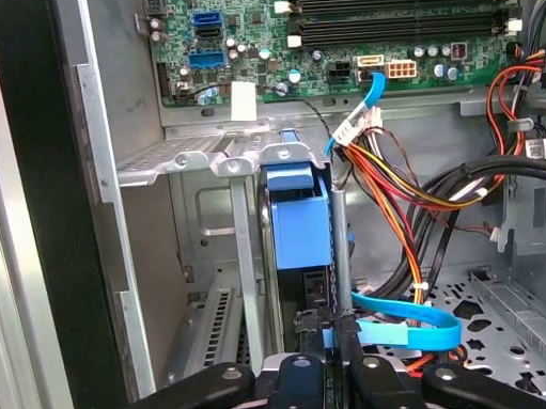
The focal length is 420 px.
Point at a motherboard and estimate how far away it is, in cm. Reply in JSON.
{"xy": [299, 5], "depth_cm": 27.1}
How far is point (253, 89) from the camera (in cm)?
24.2
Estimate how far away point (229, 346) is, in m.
0.242
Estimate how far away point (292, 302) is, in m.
0.169
